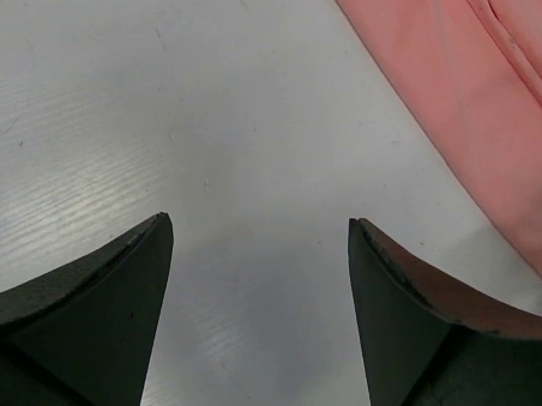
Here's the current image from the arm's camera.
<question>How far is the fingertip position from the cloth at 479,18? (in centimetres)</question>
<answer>30.7</answer>
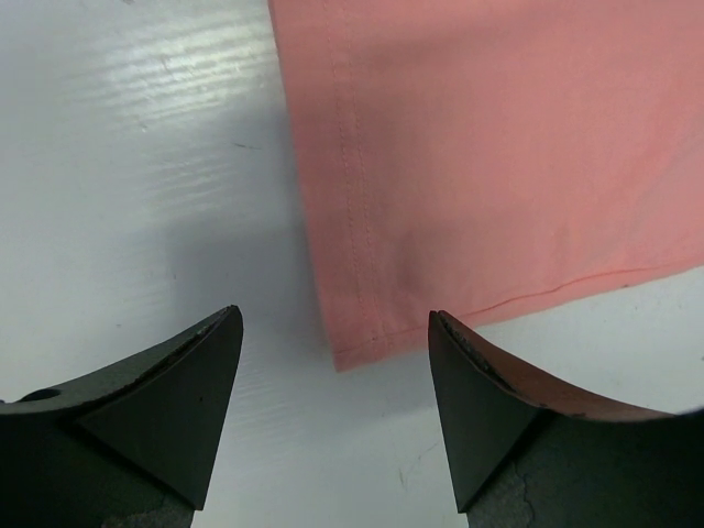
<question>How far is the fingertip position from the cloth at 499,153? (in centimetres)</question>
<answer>9.5</answer>
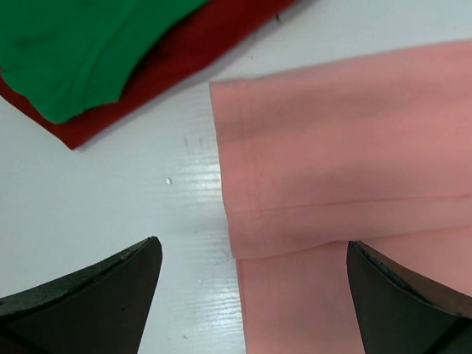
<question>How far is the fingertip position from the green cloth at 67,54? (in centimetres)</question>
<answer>15.2</answer>
